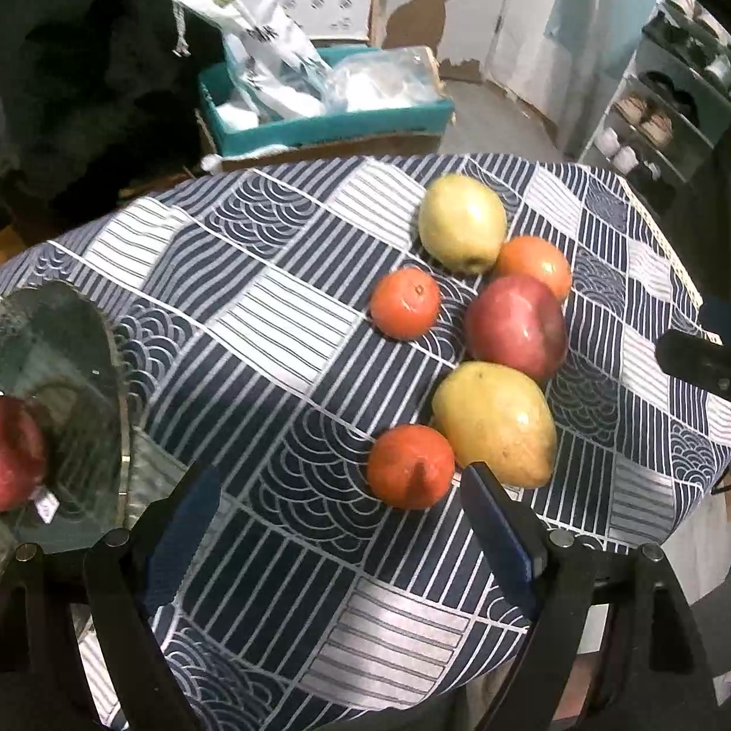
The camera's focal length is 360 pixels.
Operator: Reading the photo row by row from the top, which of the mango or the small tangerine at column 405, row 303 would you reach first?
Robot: the small tangerine
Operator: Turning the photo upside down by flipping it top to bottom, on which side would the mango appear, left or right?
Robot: right
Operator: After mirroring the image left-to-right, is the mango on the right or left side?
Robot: left
